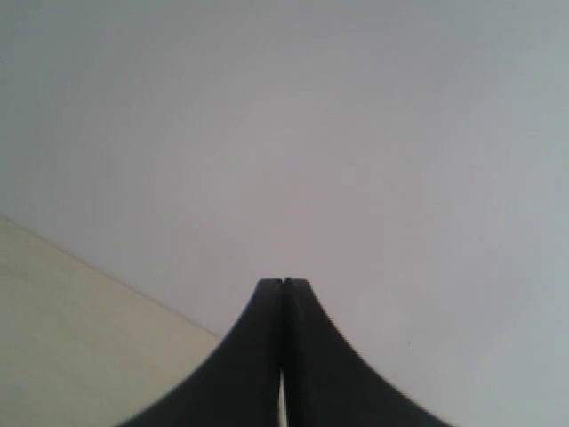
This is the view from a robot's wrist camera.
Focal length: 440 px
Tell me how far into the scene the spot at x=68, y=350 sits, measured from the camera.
0.515 meters.
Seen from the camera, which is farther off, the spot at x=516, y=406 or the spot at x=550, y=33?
The spot at x=516, y=406.
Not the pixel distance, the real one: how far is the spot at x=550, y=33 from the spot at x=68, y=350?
0.704 meters.
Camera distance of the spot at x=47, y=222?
0.647 meters.
